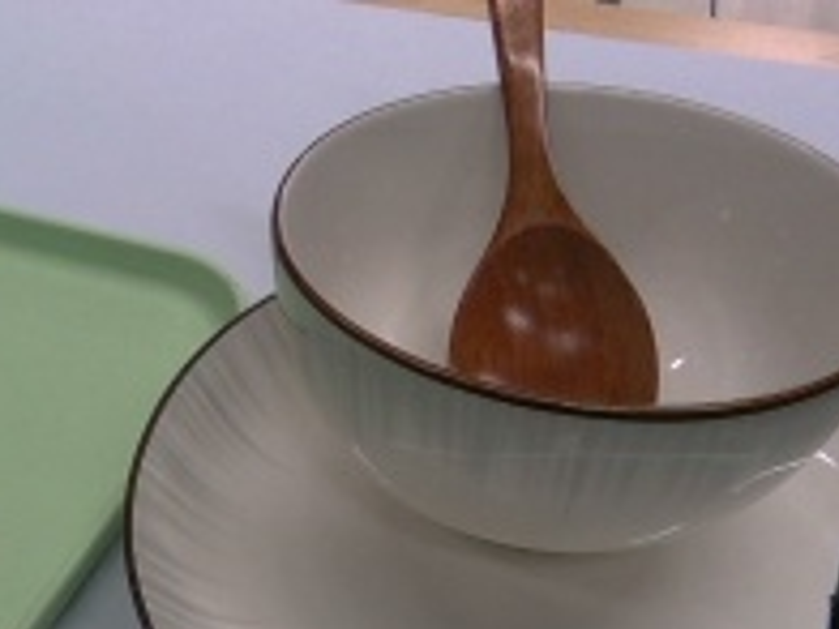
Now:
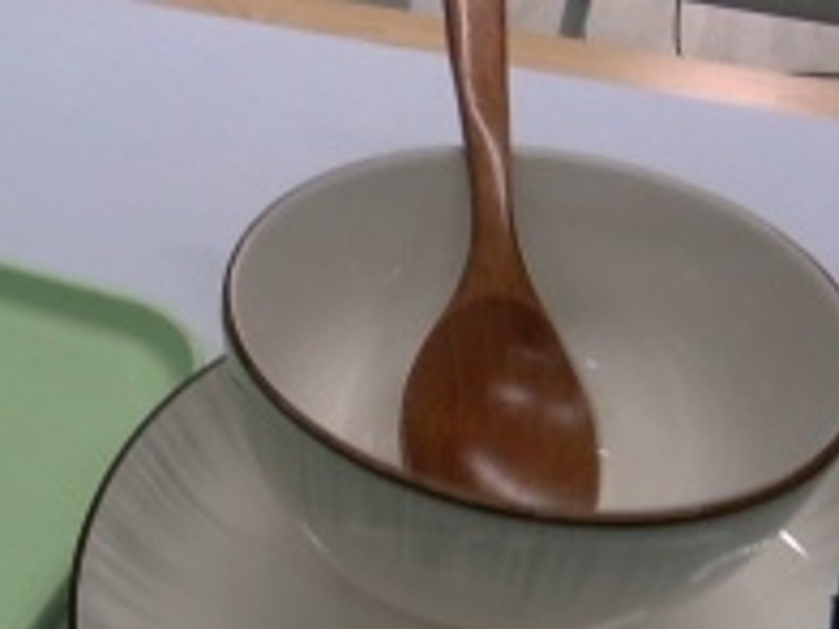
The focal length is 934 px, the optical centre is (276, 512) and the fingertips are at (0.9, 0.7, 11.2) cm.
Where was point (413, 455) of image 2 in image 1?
[462, 368]
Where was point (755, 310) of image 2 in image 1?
[799, 229]
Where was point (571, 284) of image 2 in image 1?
[616, 215]
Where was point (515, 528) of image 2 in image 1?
[562, 426]
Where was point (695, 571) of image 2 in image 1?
[736, 482]
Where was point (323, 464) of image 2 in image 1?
[373, 370]
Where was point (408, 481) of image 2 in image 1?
[457, 381]
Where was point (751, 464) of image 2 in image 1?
[795, 366]
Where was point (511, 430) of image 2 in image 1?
[557, 350]
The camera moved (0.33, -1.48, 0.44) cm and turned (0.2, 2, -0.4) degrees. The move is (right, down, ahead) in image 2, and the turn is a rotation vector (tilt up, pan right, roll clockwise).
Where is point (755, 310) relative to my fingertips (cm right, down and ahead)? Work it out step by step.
Match in image 1: (799, 229)
Lens distortion: small
Without the rotation = (799, 229) rotated by (-0.2, -2, 0.4) degrees = (758, 241)
Parallax in y = 241 - 310 = -69 px
Pixels from centre = 241 - 512 = -271 px
Depth = (focal length * move down - pixels from centre * move ahead) / parallax = (934 * (-1.48) - (-271) * 0.44) / (-69) = (-1382.32 - (-119.24)) / (-69) = -1263.08 / (-69) = 18.3 cm
Right of the camera = (x - centre x) * depth / focal length = (755 - 276) * 18.3 / 934 = 9.4 cm
Down from the camera = (y - centre y) * depth / focal length = (310 - 512) * 18.3 / 934 = -4.0 cm
Offset = (right, down, depth) - fingertips = (9.4, -4.0, 18.3) - (0.9, 0.7, 11.2) = (8.5, -4.7, 7.1) cm
If I closed now, would that point be between the fingertips? no
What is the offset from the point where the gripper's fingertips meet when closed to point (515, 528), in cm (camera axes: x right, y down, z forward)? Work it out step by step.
Match in image 1: (562, 426)
Lens distortion: small
Without the rotation = (562, 426) rotated by (-0.2, -2, 0.4) degrees = (527, 432)
Parallax in y = 432 - 528 = -96 px
Pixels from centre = 432 - 512 = -80 px
Depth = (focal length * move down - pixels from centre * move ahead) / parallax = (934 * (-1.48) - (-80) * 0.44) / (-96) = (-1382.32 - (-35.2)) / (-96) = -1347.12 / (-96) = 14.0 cm
Right of the camera = (x - centre x) * depth / focal length = (515 - 276) * 14.0 / 934 = 3.6 cm
Down from the camera = (y - centre y) * depth / focal length = (528 - 512) * 14.0 / 934 = 0.2 cm
Offset = (right, down, depth) - fingertips = (3.6, 0.2, 14.0) - (0.9, 0.7, 11.2) = (2.7, -0.5, 2.8) cm
If I closed now, would that point be between the fingertips? no
